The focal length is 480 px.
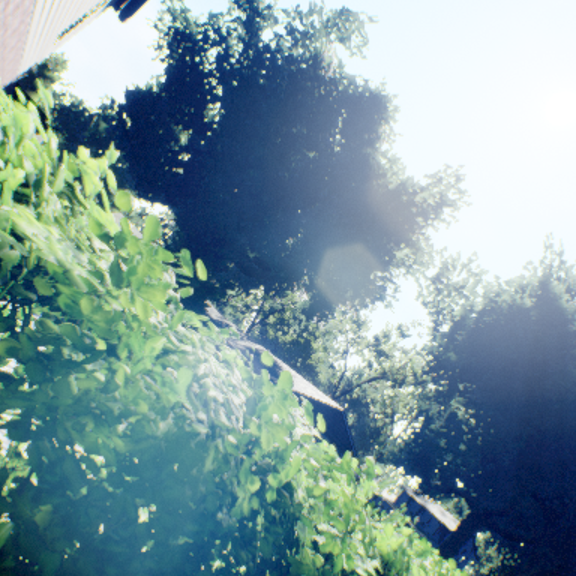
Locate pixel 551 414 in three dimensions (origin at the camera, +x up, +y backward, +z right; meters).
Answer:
(-6.86, -25.15, 14.16)

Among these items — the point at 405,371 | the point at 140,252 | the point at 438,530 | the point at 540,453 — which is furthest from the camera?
the point at 438,530

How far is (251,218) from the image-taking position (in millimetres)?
39004

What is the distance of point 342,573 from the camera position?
200cm

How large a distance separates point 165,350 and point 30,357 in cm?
50

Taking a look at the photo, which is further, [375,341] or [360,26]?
[375,341]

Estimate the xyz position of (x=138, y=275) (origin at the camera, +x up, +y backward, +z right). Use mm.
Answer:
(28, -1236, -380)

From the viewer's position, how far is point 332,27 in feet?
126

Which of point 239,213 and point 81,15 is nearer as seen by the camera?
point 81,15

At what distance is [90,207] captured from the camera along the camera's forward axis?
1794mm

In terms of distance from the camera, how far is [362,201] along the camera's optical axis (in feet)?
118

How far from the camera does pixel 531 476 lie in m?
22.0

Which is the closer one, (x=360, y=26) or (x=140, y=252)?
(x=140, y=252)

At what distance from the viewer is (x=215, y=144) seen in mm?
42160

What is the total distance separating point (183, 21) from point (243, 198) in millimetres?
13622

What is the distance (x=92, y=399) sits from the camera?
4.23 ft

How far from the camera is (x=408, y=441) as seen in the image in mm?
67282

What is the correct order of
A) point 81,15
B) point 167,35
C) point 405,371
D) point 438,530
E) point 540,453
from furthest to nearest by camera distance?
1. point 438,530
2. point 405,371
3. point 167,35
4. point 540,453
5. point 81,15

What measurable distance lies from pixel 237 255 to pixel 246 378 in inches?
1653

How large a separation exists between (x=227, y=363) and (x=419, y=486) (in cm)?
6411

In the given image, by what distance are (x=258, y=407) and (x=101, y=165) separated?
3.19ft

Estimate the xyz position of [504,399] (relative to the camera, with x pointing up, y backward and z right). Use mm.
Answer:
(-5701, -23738, 10969)

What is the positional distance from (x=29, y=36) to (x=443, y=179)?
113 ft
